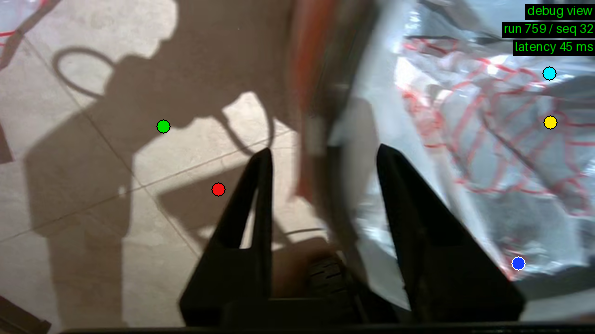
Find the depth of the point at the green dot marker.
396 mm
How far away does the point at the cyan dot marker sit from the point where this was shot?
214 mm
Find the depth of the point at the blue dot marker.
212 mm
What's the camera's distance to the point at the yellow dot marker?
210 mm
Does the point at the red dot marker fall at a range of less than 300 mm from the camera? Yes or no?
no
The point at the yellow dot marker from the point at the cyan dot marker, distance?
36 mm
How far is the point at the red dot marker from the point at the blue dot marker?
377 mm
